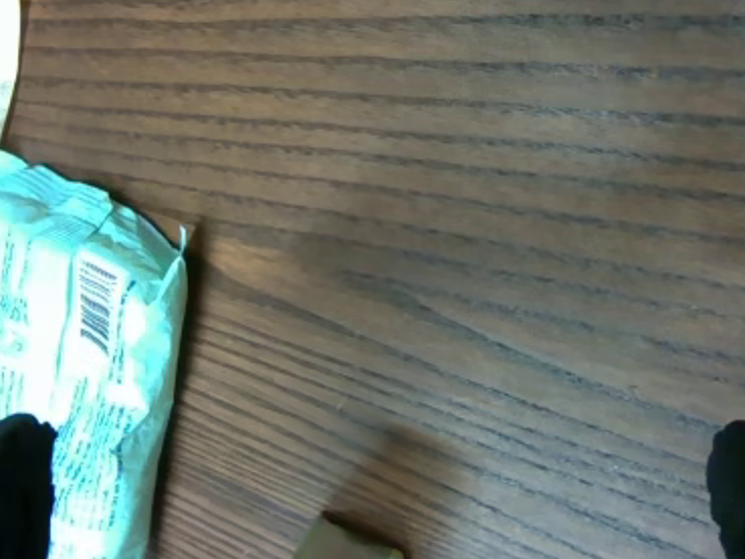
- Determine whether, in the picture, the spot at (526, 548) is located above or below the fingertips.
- below
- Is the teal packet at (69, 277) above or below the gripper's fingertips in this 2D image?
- above
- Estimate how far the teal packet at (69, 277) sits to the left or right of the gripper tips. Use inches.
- left by 3.3 in
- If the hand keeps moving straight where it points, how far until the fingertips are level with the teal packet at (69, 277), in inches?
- approx. 2.8 in
